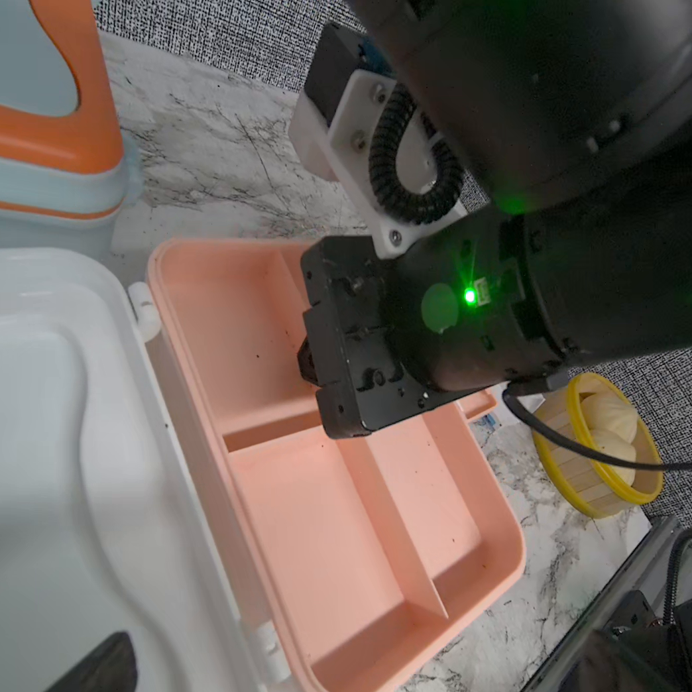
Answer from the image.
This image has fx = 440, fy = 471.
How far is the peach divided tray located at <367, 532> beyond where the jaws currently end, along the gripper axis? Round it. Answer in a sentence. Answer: The remaining forward travel before the fingers are even with the peach divided tray located at <367, 532> is 14 centimeters.
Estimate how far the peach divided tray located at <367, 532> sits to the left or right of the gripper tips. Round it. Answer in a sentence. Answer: I need to move sideways to line up with the peach divided tray located at <367, 532>, and the move is 1 centimeter to the right.
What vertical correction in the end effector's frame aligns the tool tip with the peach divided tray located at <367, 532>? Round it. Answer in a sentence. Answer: The up/down offset of the peach divided tray located at <367, 532> from the tool axis, in the end effector's frame, is 9 centimeters down.
